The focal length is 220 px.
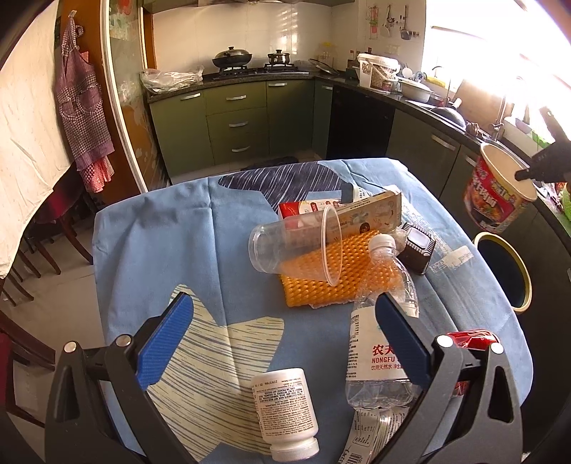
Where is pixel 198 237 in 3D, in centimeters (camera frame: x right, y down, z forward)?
(-12.4, 0.5, 30.4)

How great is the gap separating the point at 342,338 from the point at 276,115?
5.589ft

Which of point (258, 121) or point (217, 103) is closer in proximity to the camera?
point (217, 103)

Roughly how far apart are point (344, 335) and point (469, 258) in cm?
26.5

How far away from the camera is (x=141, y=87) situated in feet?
3.343

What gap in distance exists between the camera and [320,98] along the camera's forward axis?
143.7 centimetres

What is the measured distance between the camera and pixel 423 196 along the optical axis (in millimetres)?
373

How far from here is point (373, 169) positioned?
1.329 feet

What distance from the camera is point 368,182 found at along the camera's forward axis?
1.270 ft

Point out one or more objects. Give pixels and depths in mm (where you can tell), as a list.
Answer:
- dark small box [416,246]: 253 mm
- red can [471,337]
- water bottle [382,328]
- orange foam mesh [309,291]
- blue cloth [171,236]: 305 mm
- red packet [300,211]

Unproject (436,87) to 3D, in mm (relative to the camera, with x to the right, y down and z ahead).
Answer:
(988, -942, 912)

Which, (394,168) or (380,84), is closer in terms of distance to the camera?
(394,168)

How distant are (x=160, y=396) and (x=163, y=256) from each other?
190mm

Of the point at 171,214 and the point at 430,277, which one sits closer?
the point at 430,277

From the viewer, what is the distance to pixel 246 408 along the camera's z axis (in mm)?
156

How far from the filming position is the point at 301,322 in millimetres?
222

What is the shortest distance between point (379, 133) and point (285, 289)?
3.698 feet

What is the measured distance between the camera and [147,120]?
1.191m
